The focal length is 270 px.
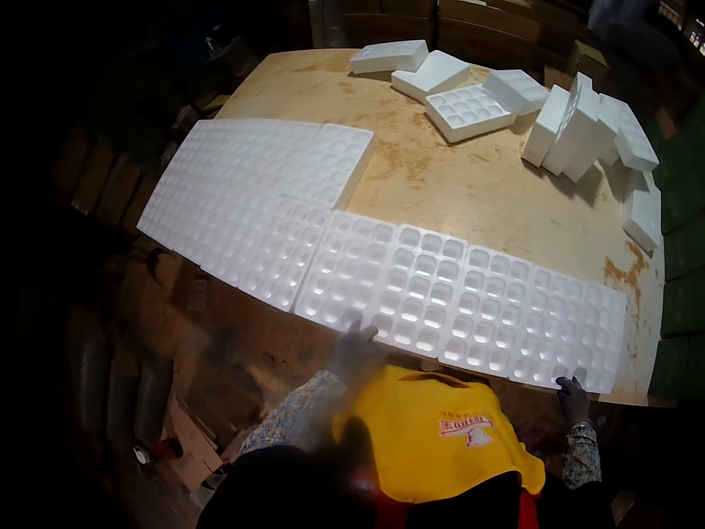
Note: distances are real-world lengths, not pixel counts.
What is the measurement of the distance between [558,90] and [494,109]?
0.273 m

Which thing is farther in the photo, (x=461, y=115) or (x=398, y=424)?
(x=461, y=115)

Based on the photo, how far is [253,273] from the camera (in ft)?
2.410

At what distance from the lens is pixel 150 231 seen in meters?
0.890

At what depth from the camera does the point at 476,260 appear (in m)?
0.635

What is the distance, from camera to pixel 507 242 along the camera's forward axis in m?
0.669

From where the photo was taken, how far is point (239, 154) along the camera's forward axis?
0.901 metres

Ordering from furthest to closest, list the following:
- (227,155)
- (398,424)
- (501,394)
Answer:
1. (501,394)
2. (227,155)
3. (398,424)

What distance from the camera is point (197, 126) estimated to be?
103.9 centimetres

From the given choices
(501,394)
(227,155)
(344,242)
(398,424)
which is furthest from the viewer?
(501,394)

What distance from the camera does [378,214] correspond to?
2.518ft

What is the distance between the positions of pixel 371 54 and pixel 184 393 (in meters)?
2.152

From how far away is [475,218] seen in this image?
0.714 metres

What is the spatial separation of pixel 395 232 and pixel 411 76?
66.0cm

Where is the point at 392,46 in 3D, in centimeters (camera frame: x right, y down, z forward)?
(15.3, -89.9, 84.4)

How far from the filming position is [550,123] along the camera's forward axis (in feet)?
1.820

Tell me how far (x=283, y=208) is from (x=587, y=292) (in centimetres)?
89.9

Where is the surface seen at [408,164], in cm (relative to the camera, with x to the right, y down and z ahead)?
(17.3, -31.4, 79.9)

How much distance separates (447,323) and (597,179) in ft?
2.688

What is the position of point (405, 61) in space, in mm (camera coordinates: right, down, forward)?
(196, -787, 820)

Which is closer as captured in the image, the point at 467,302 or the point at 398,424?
the point at 398,424

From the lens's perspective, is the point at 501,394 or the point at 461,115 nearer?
the point at 461,115

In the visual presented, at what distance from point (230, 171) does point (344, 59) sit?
0.770 metres
